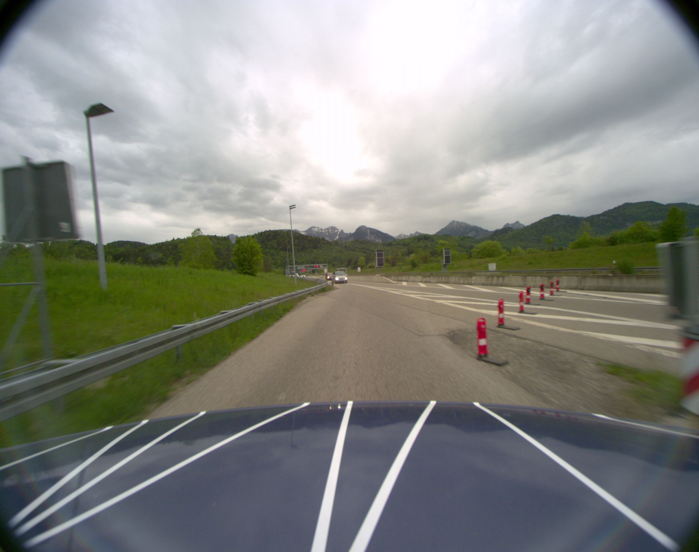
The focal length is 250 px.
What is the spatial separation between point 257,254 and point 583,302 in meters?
35.8

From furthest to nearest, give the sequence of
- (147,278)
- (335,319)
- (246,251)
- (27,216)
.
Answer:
(246,251), (147,278), (335,319), (27,216)

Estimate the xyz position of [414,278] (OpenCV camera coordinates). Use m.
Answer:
(8.68, 0.02, 33.53)

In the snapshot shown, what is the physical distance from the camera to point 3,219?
10.3 feet

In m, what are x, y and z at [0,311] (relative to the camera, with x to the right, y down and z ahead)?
(-7.69, 0.71, 5.39)

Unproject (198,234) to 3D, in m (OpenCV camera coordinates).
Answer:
(-25.62, -7.41, 41.35)

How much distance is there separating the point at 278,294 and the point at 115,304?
10.6m

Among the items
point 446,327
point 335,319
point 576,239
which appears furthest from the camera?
point 576,239

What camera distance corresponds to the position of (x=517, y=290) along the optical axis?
16.7 m

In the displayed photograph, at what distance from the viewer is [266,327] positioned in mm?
8124

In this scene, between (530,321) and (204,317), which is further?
(204,317)

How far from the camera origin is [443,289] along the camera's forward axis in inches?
784

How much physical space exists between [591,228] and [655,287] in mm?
50063

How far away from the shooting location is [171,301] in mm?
8906

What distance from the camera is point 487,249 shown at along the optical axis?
207ft

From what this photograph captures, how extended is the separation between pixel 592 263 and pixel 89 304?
46.3m

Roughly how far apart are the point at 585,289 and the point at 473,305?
9.06 m

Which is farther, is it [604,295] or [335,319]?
[604,295]

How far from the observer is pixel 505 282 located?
19.6 metres

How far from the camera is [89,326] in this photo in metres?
5.60

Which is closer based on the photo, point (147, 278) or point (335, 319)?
point (335, 319)

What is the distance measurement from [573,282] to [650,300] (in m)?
4.81

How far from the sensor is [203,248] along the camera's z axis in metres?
40.5
